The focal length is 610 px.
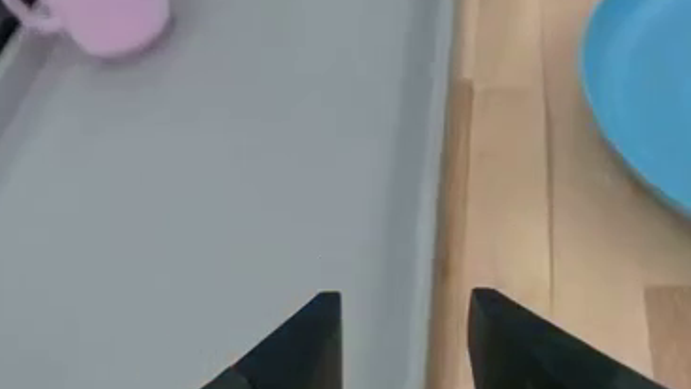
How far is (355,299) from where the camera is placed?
12.64 inches

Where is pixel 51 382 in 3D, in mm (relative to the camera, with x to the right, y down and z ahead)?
(-159, 102, 329)

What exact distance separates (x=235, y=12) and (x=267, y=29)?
0.136 ft

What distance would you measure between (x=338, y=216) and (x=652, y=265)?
0.167 metres

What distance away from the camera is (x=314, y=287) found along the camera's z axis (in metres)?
0.330

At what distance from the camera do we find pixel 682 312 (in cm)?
28.2

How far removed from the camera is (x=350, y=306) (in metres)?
0.319

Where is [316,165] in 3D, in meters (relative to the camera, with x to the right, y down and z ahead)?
(-0.018, -0.018, 0.381)

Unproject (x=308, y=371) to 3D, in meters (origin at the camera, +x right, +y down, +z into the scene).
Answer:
(-0.004, 0.021, 0.073)

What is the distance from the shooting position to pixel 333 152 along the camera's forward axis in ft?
1.261

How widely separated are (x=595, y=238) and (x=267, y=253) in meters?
0.178

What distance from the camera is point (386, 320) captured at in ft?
1.020

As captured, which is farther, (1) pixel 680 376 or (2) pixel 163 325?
(2) pixel 163 325

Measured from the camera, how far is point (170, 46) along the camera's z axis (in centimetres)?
48.6

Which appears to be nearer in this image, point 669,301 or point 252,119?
point 669,301

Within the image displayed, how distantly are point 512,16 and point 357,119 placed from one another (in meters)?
0.137

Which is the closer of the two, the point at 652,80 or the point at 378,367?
the point at 378,367

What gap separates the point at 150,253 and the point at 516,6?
0.298 m

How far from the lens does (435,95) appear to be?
0.369 metres

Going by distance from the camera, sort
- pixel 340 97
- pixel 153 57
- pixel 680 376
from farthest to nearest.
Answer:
pixel 153 57
pixel 340 97
pixel 680 376

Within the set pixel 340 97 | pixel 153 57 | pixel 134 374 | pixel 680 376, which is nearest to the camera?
pixel 680 376

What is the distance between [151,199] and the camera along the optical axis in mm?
393

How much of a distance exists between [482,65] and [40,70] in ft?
1.154
